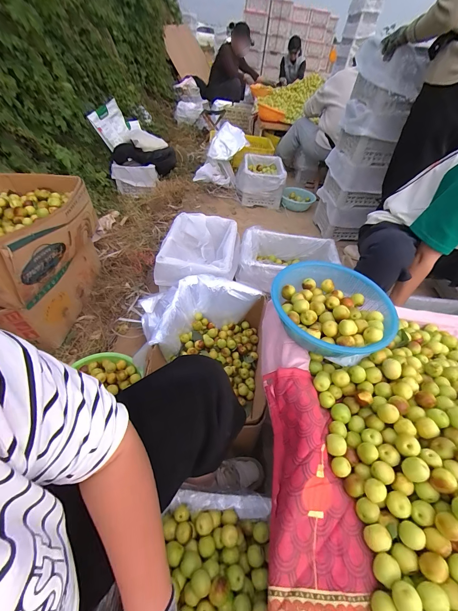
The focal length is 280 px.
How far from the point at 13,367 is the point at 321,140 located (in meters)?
2.44

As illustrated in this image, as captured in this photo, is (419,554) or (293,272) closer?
(419,554)

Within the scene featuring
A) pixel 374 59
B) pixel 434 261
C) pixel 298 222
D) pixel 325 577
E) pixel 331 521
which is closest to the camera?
pixel 325 577

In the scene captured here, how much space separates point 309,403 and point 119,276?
1.11m

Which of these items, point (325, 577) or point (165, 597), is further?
point (325, 577)

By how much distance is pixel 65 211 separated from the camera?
0.99 metres

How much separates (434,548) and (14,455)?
535 mm

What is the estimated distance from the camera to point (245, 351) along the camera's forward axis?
3.414 ft

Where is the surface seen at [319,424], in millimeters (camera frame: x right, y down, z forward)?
(163, 214, 504)

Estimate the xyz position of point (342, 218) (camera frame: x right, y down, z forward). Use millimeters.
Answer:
(694, -531, 1713)

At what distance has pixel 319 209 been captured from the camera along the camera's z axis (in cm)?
190.2

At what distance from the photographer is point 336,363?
0.64m

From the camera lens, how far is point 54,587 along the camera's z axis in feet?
0.73

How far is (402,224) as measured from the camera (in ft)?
3.18

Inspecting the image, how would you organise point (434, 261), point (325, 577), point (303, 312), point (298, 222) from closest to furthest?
1. point (325, 577)
2. point (303, 312)
3. point (434, 261)
4. point (298, 222)

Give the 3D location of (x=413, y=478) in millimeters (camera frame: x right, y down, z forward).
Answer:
(291, 272, 441)

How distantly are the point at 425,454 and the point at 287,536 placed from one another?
258mm

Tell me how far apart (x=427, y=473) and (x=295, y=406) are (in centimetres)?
21.7

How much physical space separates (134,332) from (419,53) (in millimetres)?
1590

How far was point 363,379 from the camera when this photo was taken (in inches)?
22.57

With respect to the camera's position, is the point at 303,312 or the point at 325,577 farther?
the point at 303,312

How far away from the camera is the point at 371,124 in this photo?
4.386 ft

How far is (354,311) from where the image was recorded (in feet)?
2.07
